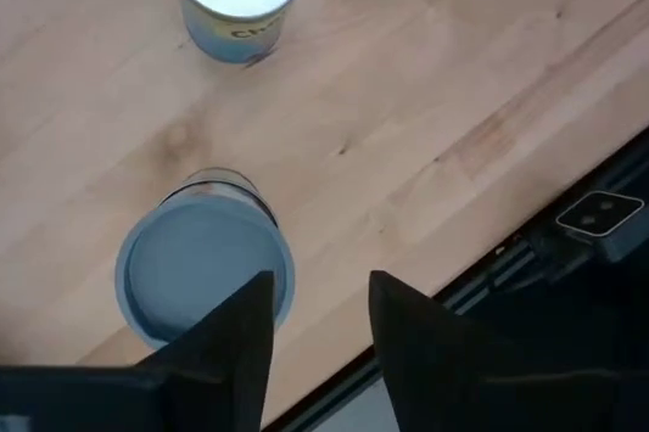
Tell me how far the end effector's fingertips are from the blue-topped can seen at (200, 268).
I estimate 62 millimetres.
